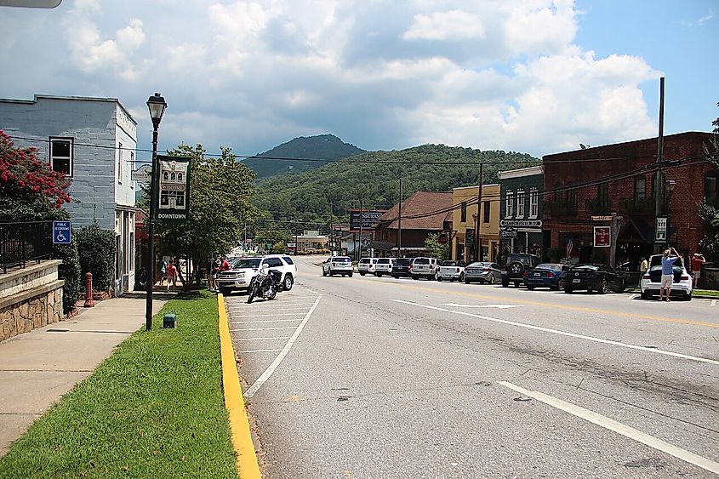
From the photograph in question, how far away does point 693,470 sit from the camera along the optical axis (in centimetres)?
583

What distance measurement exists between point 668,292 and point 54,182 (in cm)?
2087

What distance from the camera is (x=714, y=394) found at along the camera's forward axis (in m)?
8.52

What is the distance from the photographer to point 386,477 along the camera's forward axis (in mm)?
5875

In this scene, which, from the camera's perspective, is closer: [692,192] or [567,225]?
[692,192]

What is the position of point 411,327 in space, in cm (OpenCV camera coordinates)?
(119, 202, 1603)

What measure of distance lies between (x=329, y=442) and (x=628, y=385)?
436 cm

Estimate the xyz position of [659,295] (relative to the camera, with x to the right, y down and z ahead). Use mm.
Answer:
(11633, 2181, 27250)

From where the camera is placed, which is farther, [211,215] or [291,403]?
[211,215]

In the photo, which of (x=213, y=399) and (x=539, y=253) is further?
(x=539, y=253)

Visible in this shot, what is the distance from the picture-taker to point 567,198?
46.5m

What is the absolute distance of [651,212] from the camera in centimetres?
3941

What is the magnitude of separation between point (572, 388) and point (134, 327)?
1143 centimetres

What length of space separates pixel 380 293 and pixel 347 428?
2250 centimetres

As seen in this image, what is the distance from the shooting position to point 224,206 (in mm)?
27109

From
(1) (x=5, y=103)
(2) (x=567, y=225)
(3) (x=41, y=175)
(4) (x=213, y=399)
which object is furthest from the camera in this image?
(2) (x=567, y=225)

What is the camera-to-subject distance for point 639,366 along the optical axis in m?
10.5

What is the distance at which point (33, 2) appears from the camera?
14.7 feet

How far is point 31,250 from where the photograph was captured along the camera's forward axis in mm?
16625

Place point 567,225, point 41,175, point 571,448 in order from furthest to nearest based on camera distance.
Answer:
point 567,225, point 41,175, point 571,448

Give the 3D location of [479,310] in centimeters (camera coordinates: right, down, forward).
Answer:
(345, 203, 2017)

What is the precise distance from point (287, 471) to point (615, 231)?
32.7m

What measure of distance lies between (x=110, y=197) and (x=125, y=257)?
12.2 feet
